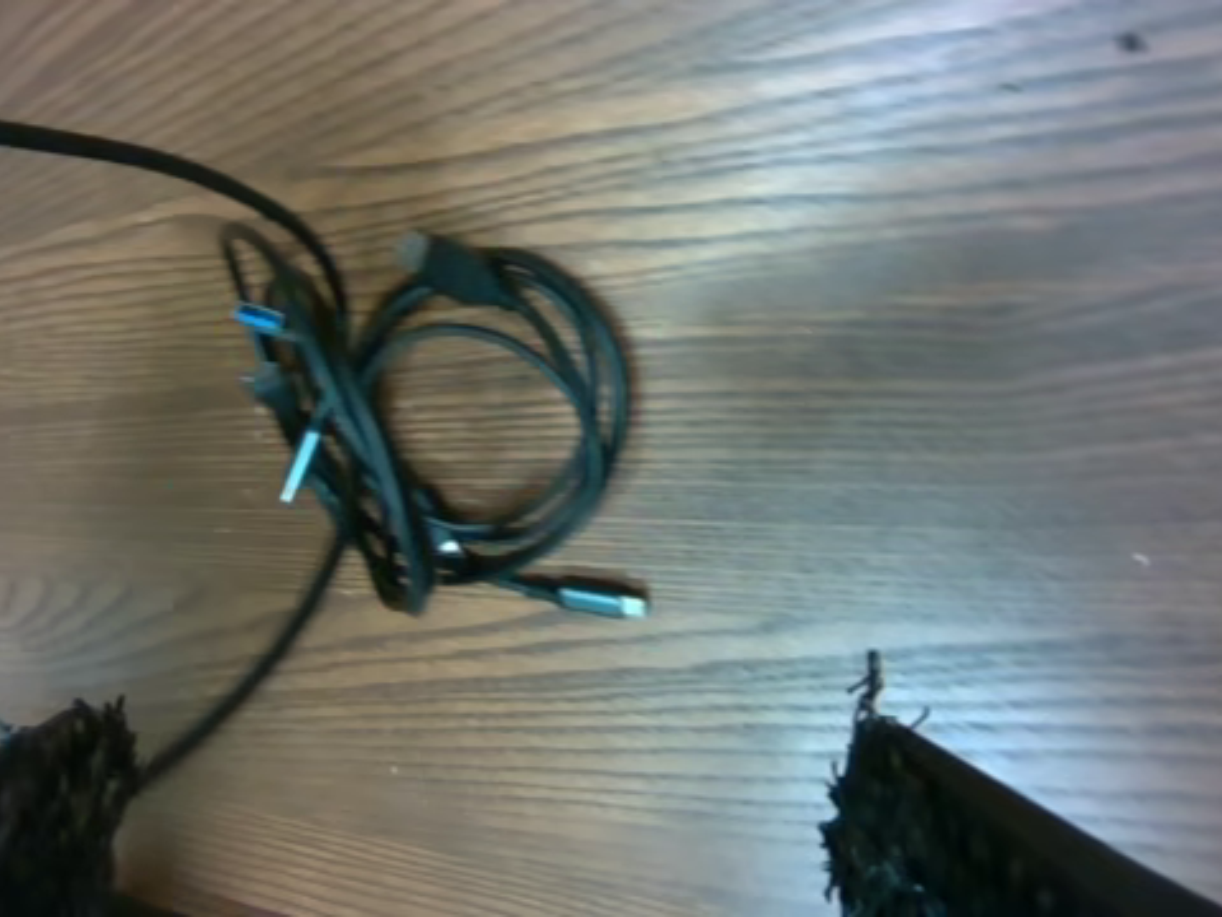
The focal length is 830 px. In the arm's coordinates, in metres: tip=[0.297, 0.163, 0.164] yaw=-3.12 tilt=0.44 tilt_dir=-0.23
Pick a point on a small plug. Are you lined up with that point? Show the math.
Small plug: at (451, 266)
Spot straight below the gripper: (738, 402)
Offset right in the picture ≈ -0.088 m
Offset up in the picture ≈ 0.037 m
Picture right, in the arm's axes = (cos(yaw), sin(yaw)) = (cos(-3.12), sin(-3.12)) = (-1.000, -0.022)
Picture up, in the arm's axes = (-sin(yaw), cos(yaw)) = (0.022, -1.000)
Move = offset right × picture right + offset up × picture up = -0.088 × (-1.000, -0.022) + 0.037 × (0.022, -1.000) = (0.089, -0.035) m
Goal = tip + move = (0.297, 0.163) + (0.089, -0.035) = (0.386, 0.128) m
Distance to move = √(0.089² + (-0.035)²) = 0.096 m
Lined up (within 0.02 m)? 0.096 ≥ 0.02, so no
